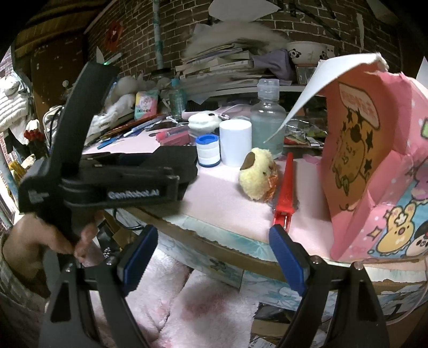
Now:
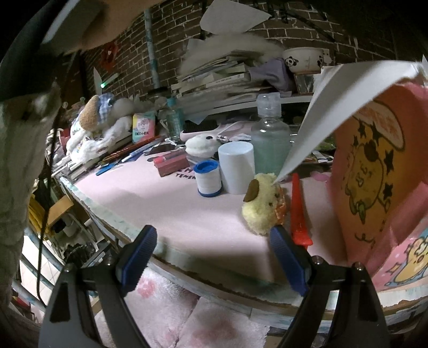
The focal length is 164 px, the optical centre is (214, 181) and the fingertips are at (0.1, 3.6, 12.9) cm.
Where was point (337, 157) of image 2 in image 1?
[328, 142]
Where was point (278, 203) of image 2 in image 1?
[271, 173]
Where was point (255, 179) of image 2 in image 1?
[252, 152]
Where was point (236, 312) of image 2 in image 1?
[227, 286]
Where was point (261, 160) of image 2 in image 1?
[258, 138]
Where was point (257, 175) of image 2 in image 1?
[253, 149]
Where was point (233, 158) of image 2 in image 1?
[233, 133]
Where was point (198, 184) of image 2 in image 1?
[198, 155]
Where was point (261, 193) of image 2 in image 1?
[257, 162]
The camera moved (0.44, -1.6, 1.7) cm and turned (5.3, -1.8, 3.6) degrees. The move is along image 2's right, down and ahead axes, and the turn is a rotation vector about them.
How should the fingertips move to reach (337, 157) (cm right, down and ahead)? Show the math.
Same point in image 1: (328, 142)
Lens distortion: too large to triangulate
Depth: about 14.0 cm
Right of the camera: about 13.5 cm
Down from the camera: about -2.6 cm
From the fingertips = (right, down, depth) - fingertips = (13.5, -2.6, 14.0) - (0.1, 3.6, 12.9) = (13.4, -6.2, 1.1) cm
Would the fingertips close on that exact spot? no
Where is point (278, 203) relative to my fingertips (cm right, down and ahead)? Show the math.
Same point in image 1: (271, 173)
Lens distortion: small
Corrected for the turn = (271, 173) rotated by (-5.3, 1.8, -3.6) degrees = (277, 184)
Disparity in y = 184 - 203 = -19 px
Pixels from centre = 184 - 181 = 3 px
Depth = (focal length * move down - pixels from centre * move ahead) / disparity = (164 * (-1.6) - 3 * 1.7) / (-19) = (-262.4 - 5.1) / (-19) = -267.5 / (-19) = 14.1 cm
Right of the camera: about 5.8 cm
Down from the camera: about 2.0 cm
From the fingertips = (right, down, depth) - fingertips = (5.8, 2.0, 14.1) - (0.1, 3.6, 12.9) = (5.7, -1.6, 1.2) cm
Would the fingertips close on that exact spot? no
